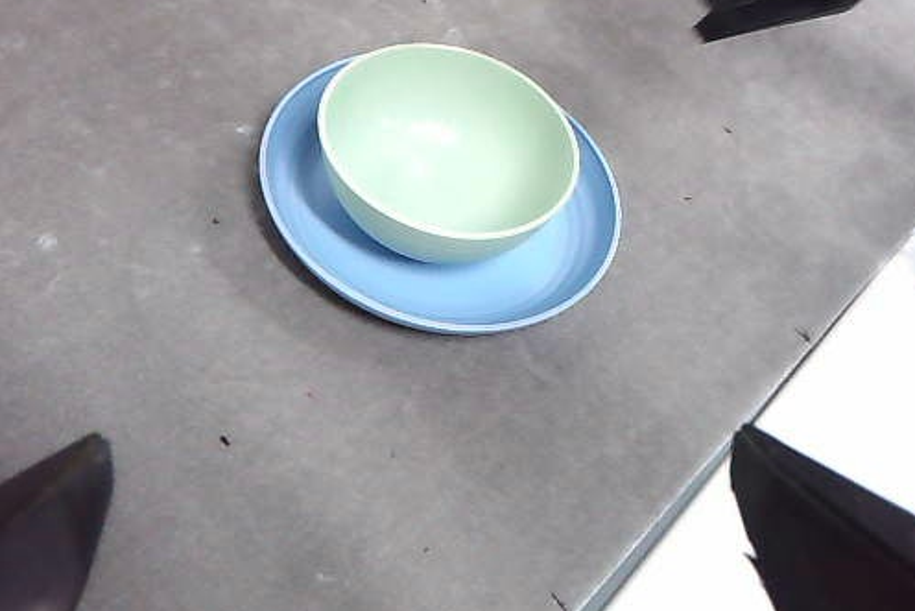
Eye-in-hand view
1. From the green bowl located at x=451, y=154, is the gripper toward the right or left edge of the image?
left
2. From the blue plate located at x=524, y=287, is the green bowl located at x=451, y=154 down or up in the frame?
up
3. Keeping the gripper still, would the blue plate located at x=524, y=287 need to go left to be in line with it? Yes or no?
yes
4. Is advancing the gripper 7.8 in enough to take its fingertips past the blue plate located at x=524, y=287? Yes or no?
no
